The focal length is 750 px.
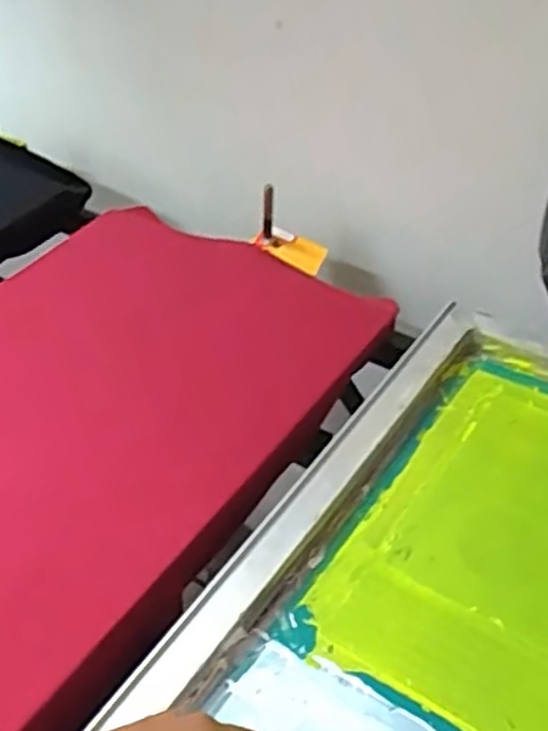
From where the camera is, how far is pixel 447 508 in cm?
63.2

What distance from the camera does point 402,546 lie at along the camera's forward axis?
1.974ft

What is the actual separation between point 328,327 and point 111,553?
0.355 m

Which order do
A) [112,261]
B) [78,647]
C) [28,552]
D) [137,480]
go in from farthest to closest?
1. [112,261]
2. [137,480]
3. [28,552]
4. [78,647]

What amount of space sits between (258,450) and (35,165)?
66.5 cm

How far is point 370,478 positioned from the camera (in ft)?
2.129

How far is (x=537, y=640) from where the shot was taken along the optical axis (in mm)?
542

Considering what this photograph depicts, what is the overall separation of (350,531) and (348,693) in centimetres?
14.3

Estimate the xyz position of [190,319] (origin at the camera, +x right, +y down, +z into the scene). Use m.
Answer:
(-0.092, -0.046, 0.824)

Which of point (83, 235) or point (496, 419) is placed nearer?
point (496, 419)

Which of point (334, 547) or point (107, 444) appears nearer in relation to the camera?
point (334, 547)

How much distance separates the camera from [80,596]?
0.592 metres

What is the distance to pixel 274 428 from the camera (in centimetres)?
69.8

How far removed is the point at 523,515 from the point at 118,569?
1.110ft

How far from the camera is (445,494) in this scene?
64.6 centimetres

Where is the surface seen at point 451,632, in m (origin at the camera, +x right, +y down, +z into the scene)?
(0.130, 0.198, 0.544)

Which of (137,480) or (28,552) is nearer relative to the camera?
(28,552)

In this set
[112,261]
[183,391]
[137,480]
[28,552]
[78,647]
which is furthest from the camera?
[112,261]

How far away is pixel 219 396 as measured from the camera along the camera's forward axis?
2.474ft

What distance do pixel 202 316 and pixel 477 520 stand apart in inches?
14.57

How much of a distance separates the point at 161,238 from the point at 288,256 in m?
0.158

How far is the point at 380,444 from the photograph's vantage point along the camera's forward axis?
0.668 metres

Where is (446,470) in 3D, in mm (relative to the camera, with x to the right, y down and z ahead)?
(149, 95, 666)
